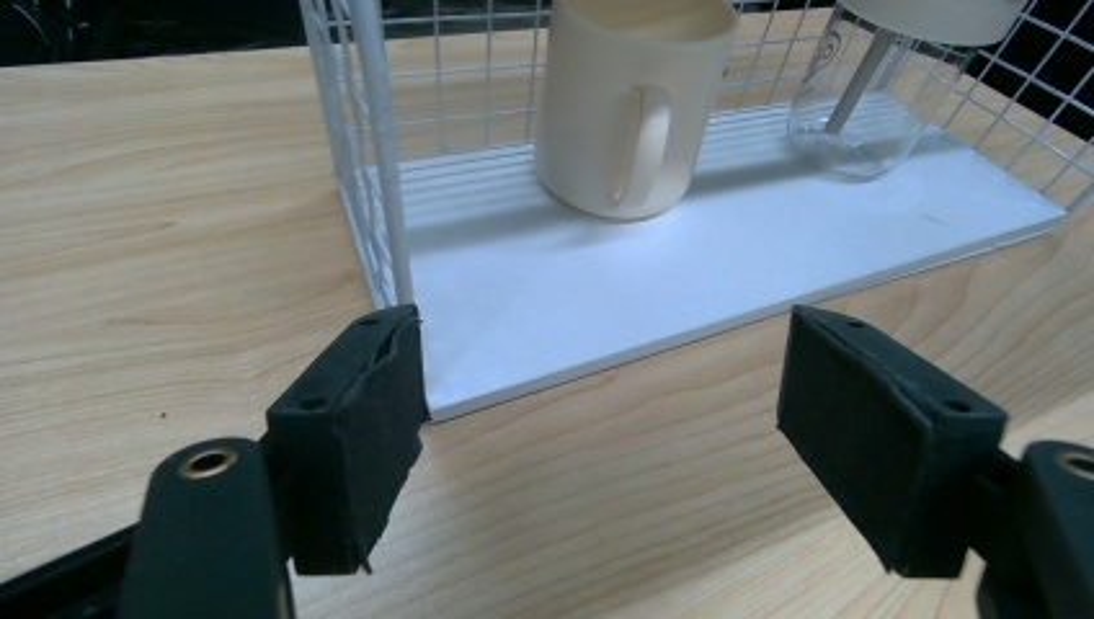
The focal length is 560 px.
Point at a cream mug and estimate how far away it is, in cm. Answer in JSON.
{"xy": [636, 50], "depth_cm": 21.7}
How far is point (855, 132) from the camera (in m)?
0.308
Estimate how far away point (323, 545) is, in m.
0.069
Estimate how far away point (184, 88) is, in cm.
34.8
